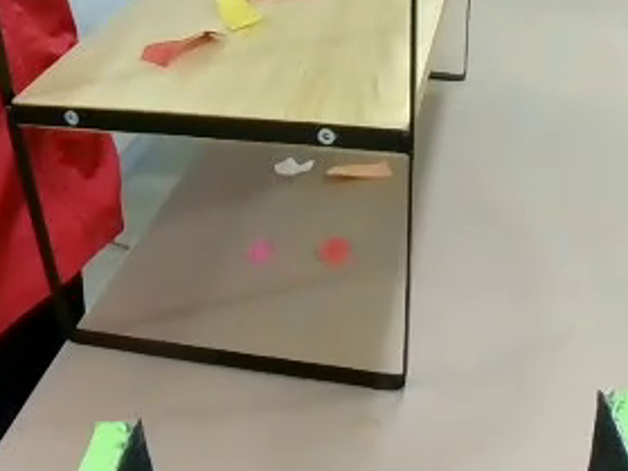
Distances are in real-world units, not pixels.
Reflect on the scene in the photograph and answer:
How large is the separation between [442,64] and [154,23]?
0.388 metres

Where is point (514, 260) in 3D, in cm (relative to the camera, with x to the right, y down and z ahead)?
(13.2, 1.7, 52.8)

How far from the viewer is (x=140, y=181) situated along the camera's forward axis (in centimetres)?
213.9

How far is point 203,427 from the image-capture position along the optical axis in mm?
425

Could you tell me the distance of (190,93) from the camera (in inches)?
15.07

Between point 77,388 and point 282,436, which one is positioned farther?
point 77,388

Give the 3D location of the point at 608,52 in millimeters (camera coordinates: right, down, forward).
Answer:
(306, -186, 793)

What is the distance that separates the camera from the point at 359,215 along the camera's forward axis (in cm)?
58.2

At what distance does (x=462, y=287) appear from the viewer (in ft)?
1.666

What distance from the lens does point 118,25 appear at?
1.511 ft

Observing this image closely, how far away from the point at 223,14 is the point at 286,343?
19.5 cm

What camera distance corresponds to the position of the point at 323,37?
16.92 inches

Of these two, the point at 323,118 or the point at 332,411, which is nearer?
the point at 323,118

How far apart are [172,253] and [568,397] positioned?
0.910 ft

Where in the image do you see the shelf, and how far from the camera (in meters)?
(264, 55), 0.414 meters

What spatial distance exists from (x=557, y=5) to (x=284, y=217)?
51.5 centimetres

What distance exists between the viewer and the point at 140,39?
0.439 metres

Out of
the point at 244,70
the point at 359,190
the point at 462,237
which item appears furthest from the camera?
the point at 359,190
